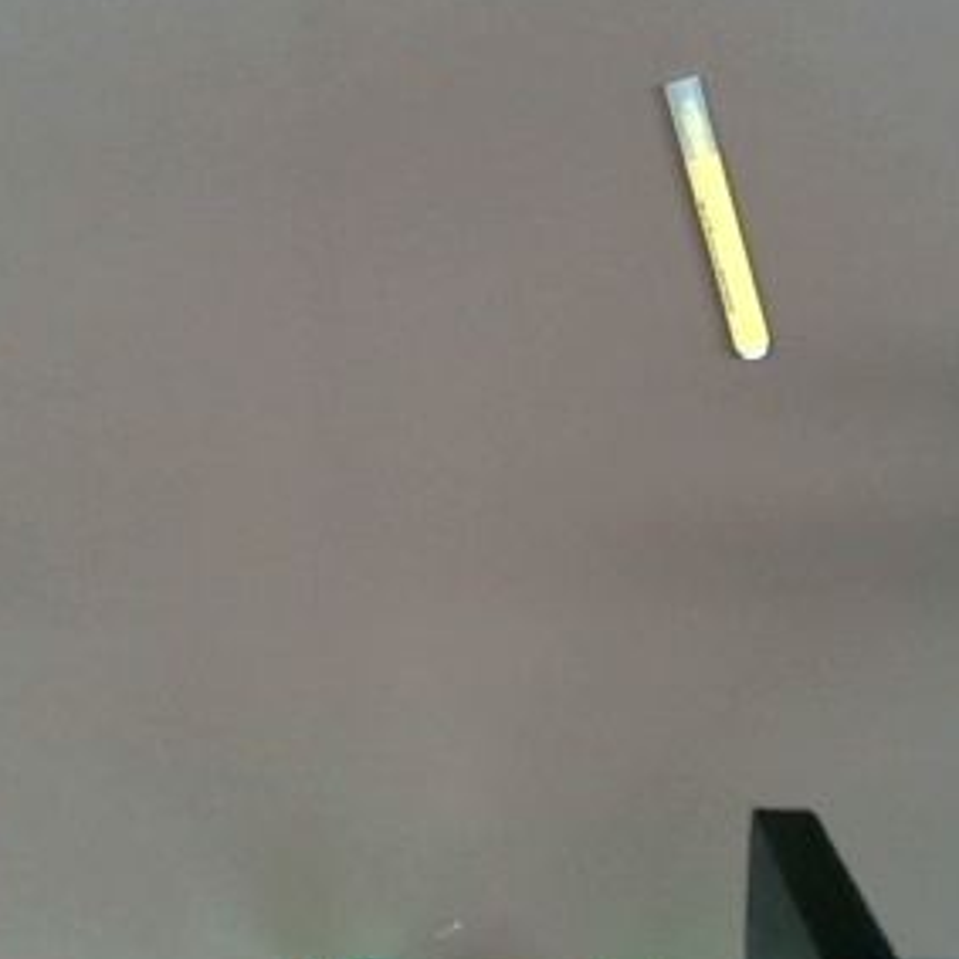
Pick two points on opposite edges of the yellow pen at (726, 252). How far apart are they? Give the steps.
Actual size ≈ 13.1 cm
Edges: (681, 82), (755, 357)
Apparent size = sqrt((755 - 681)^2 + (357 - 82)^2) = 285 px
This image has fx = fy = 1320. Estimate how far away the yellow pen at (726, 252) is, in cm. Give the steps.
Distance from the camera = focal length * actual size / apparent size = 1320 * 13.1 / 285 = 60.7 cm
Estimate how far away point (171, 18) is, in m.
0.573
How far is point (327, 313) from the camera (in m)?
0.608
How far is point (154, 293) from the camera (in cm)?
60.4
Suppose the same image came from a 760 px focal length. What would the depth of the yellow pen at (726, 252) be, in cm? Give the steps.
Distance from the camera = focal length * actual size / apparent size = 760 * 13.1 / 285 = 34.9 cm
